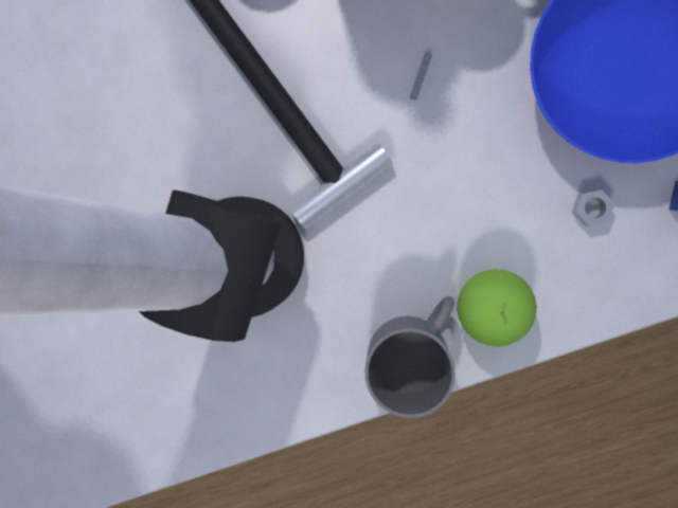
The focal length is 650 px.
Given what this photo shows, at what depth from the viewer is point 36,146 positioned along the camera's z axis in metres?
0.693

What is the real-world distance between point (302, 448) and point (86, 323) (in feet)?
2.430

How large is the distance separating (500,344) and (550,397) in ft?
2.477

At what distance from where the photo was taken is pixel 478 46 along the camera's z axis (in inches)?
25.64

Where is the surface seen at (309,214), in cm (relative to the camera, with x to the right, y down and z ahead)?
(-2.9, -4.0, 64.7)

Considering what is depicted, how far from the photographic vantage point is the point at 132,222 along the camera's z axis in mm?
411

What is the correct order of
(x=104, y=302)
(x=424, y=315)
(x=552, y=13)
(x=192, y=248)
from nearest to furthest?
1. (x=104, y=302)
2. (x=192, y=248)
3. (x=552, y=13)
4. (x=424, y=315)

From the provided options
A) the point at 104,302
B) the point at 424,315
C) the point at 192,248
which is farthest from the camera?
the point at 424,315

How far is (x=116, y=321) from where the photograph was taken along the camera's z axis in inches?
27.38

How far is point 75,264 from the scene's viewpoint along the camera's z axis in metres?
0.357

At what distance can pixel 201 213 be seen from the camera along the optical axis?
1.621ft

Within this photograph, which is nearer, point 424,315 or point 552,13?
point 552,13

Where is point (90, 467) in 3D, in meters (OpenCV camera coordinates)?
(-0.270, 0.232, 0.706)

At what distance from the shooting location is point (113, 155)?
2.253 ft

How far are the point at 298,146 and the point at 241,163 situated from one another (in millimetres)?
67

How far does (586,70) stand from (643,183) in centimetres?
12.6

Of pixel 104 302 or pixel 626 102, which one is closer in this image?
pixel 104 302

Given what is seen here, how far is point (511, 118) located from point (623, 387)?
0.836 metres

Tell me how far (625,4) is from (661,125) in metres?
0.121

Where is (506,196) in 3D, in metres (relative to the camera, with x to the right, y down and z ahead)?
(0.170, -0.058, 0.656)

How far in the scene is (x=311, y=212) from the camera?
64.7 centimetres

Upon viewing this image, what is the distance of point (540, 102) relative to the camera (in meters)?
0.593
